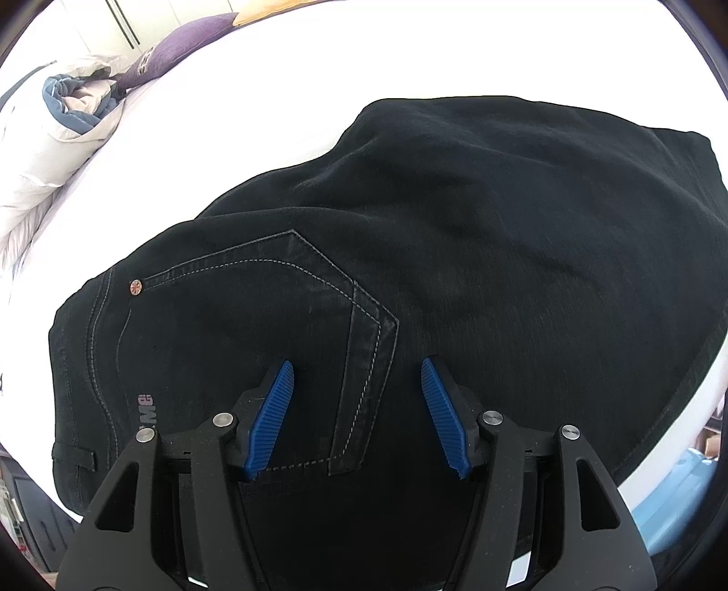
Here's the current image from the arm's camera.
Q1. I want to know how far the spot at [385, 485] is from the camera. Roughly is fine. Say it as you would aloud.
A1. eleven centimetres

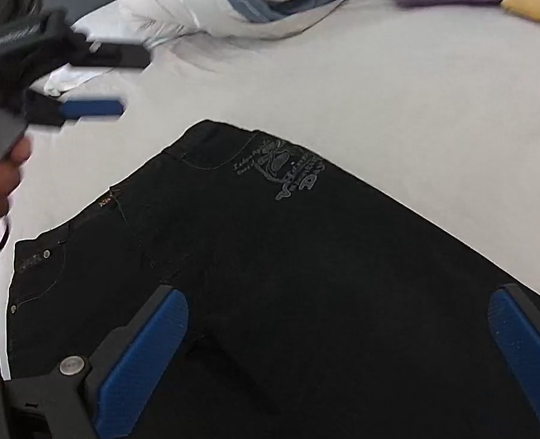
Q2. I want to know how far the spot at [525, 116] is from the camera. Roughly is fine. Say it as you would aloud.
A2. thirty-eight centimetres

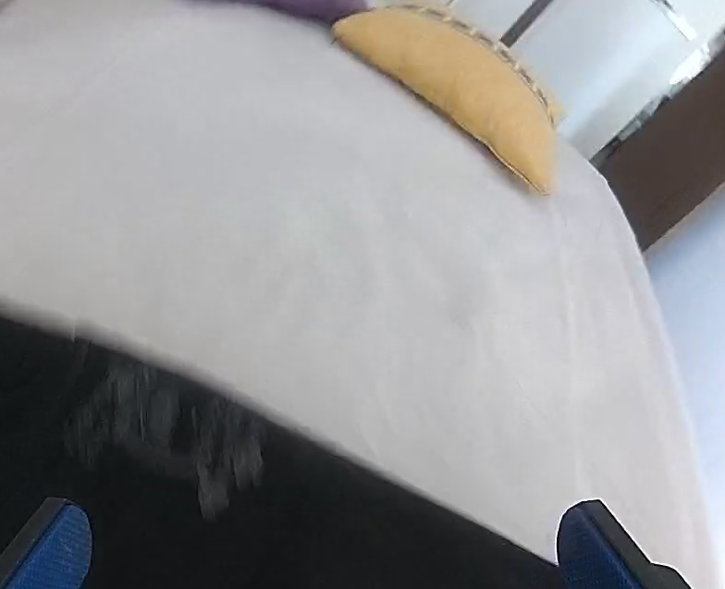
Q3. I want to know how far the spot at [32, 152] is from the camera. Roughly is fine. Say it as you would aloud.
A3. forty-two centimetres

